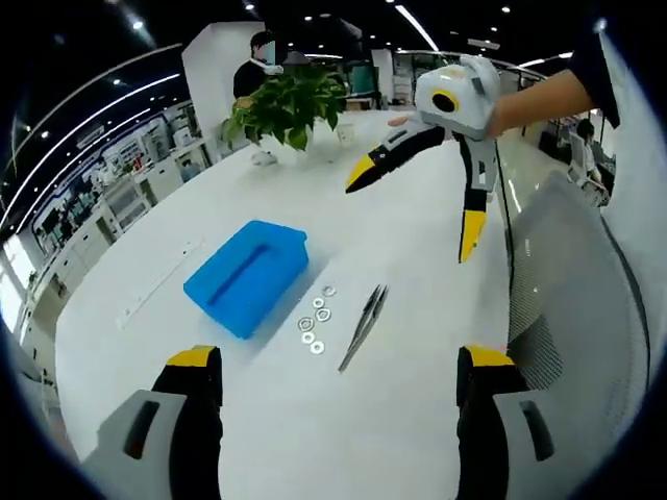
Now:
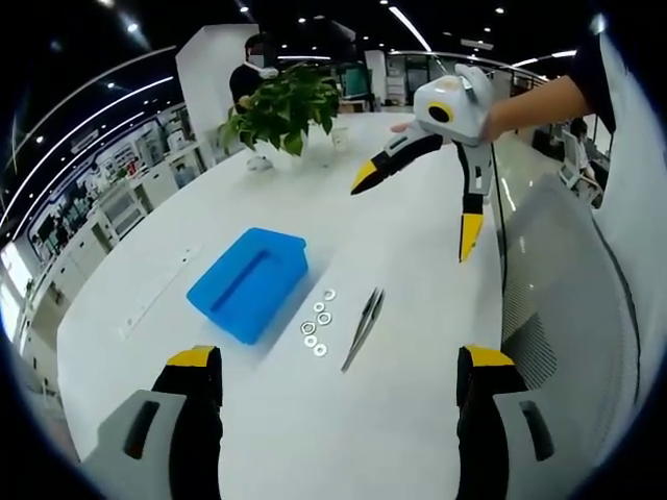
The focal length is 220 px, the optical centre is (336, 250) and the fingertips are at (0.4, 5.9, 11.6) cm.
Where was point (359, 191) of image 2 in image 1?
[357, 187]
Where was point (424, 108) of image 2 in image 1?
[428, 97]
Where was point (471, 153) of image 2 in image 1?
[475, 148]
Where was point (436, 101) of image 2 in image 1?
[441, 88]
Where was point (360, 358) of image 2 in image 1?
[359, 357]
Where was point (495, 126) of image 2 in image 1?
[501, 121]
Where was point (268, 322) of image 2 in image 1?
[264, 316]
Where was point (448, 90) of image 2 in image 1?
[454, 77]
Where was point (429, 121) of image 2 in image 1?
[433, 111]
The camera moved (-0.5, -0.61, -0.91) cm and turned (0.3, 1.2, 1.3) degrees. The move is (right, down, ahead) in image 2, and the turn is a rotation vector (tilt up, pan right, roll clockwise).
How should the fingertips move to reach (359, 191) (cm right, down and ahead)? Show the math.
Match in image 1: (357, 187)
Lens distortion: small
Without the rotation = (357, 187) rotated by (-0.3, -1.2, -1.3) degrees = (351, 188)
Disparity in x = 351 − 359 = -8 px, too small to triangulate
Depth by eye ≈ 27.1 cm
Right of the camera ≈ 2.8 cm
Down from the camera ≈ -7.5 cm
From the fingertips = (right, down, depth) − fingertips = (2.8, -7.5, 27.1) − (0.4, 5.9, 11.6) = (2.4, -13.4, 15.5) cm
Between the fingers? no
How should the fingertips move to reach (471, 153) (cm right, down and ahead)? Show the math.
Match in image 1: (475, 148)
Lens distortion: too large to triangulate
Depth by eye ≈ 18.5 cm
Right of the camera ≈ 14.3 cm
Down from the camera ≈ -10.3 cm
From the fingertips = (right, down, depth) − fingertips = (14.3, -10.3, 18.5) − (0.4, 5.9, 11.6) = (13.9, -16.2, 6.9) cm
Between the fingers? no
